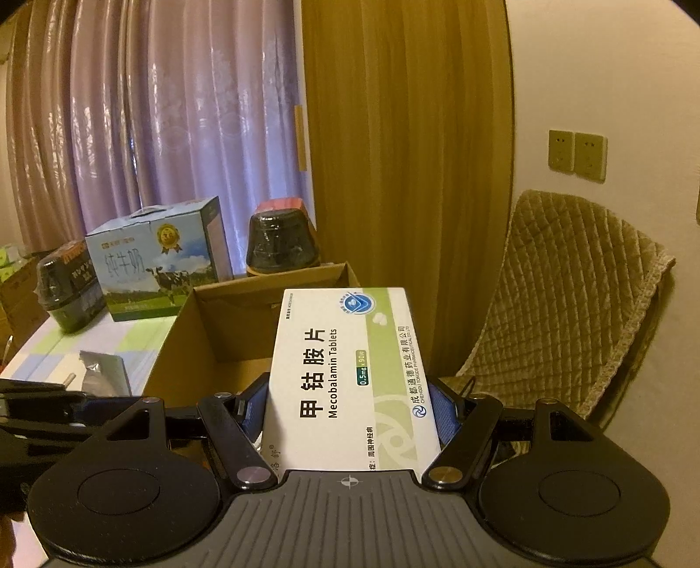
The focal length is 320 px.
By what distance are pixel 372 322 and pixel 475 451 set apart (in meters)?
0.09

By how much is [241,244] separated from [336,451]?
1.43m

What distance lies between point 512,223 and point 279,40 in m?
1.20

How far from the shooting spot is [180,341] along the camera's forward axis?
32.7cm

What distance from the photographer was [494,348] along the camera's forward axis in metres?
0.78

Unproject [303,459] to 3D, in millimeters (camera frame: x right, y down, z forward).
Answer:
(-13, 50, 97)

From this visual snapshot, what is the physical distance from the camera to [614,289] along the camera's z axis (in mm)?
393

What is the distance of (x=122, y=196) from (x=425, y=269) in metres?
1.38

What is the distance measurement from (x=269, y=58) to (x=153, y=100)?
0.55 meters

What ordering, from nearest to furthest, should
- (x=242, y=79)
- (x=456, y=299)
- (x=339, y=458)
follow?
(x=339, y=458) → (x=456, y=299) → (x=242, y=79)

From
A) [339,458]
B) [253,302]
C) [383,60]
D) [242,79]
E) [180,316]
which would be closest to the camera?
[339,458]

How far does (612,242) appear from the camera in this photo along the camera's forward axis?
1.289 ft

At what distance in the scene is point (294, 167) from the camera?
1310 mm

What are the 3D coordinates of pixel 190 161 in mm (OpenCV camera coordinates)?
(-699, -648, 1258)

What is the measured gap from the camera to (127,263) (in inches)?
20.50

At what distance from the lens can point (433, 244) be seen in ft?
2.52

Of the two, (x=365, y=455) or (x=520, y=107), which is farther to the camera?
(x=520, y=107)

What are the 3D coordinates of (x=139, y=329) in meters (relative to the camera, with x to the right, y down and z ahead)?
(-0.401, 0.048, 0.547)

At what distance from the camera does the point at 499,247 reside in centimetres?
78.9

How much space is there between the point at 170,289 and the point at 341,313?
52.8 cm

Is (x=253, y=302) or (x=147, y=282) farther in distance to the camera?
(x=147, y=282)

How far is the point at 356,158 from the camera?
0.65 meters
